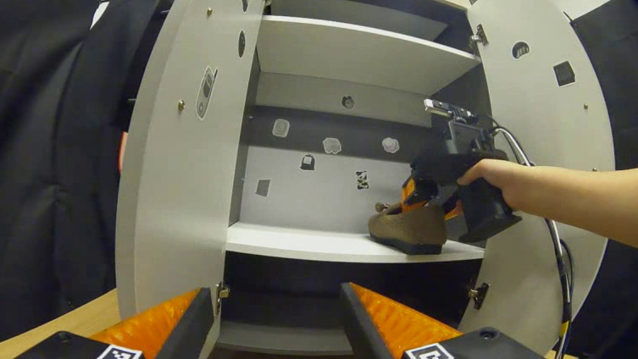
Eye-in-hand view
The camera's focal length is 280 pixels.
Operator: So how far away from us is point (324, 113) in this picture?
Robot: 71.4 cm.
Operator: what depth is point (61, 265) at
Robot: 58.5 cm.
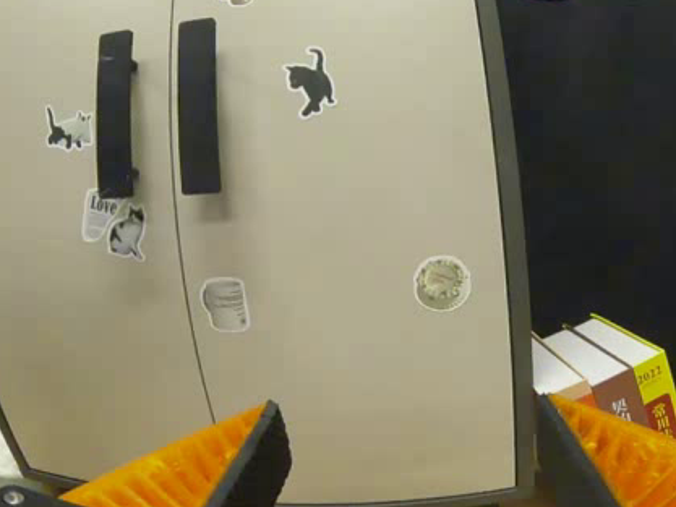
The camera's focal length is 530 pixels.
Operator: So how far away from us is point (278, 256) in this picture?
Robot: 37.7 cm.
Operator: what depth is point (414, 449) at
Robot: 40.4 cm.
